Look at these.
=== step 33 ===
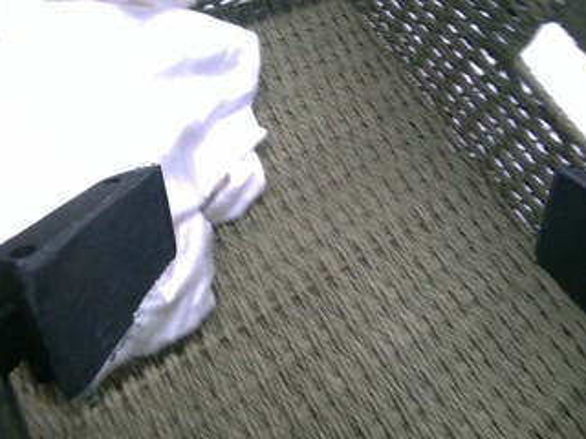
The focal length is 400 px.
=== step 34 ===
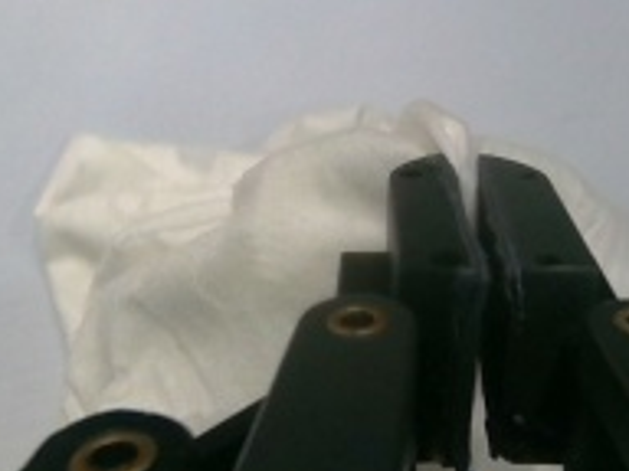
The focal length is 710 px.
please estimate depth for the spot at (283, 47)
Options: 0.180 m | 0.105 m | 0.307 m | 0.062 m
0.307 m

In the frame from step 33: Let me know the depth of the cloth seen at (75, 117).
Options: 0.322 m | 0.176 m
0.176 m

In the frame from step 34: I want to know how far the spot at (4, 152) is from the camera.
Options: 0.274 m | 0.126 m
0.274 m

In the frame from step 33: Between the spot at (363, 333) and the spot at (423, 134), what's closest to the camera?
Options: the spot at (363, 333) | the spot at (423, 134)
the spot at (363, 333)

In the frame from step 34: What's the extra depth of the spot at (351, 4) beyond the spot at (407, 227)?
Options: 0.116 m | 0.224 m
0.224 m

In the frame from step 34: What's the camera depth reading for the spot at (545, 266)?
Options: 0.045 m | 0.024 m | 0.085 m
0.085 m

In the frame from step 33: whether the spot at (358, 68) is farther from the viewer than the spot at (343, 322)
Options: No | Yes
Yes

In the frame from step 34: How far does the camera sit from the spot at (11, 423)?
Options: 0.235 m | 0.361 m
0.235 m

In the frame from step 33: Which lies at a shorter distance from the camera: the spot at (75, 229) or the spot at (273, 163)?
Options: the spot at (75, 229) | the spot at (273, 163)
the spot at (75, 229)

